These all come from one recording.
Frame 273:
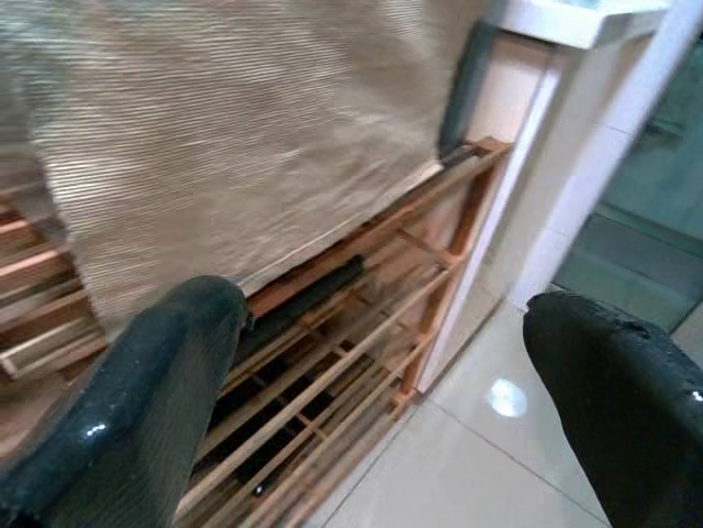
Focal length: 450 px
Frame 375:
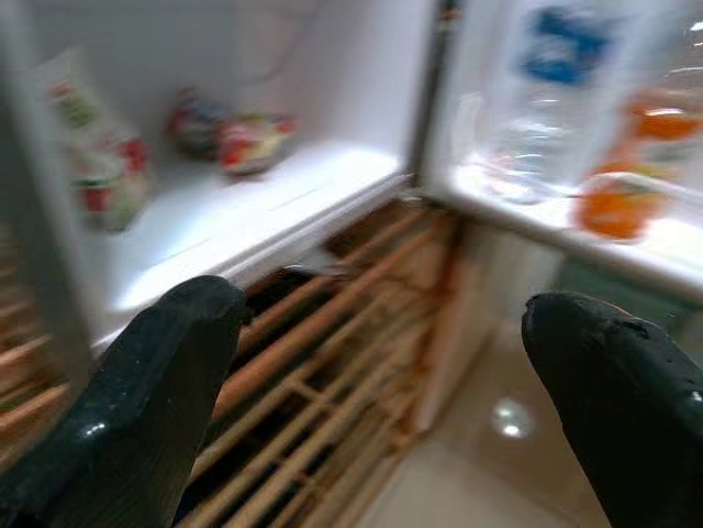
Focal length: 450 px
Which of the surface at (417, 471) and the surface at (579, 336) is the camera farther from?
The surface at (417, 471) is deeper.
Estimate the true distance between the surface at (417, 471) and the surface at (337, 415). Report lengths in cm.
About 45.6cm.
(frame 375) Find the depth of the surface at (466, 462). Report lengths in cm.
That's 89.6cm.
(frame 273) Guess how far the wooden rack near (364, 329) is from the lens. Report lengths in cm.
60.0cm or so.
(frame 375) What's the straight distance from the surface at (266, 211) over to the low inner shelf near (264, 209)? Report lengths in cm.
Just about 0.5cm.
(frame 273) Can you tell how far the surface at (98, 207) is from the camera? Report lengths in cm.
The camera is 17.4cm from the surface at (98, 207).
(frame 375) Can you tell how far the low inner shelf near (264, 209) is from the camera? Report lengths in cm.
Estimated at 40.0cm.
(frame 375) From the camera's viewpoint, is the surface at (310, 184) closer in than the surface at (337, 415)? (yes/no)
Yes.
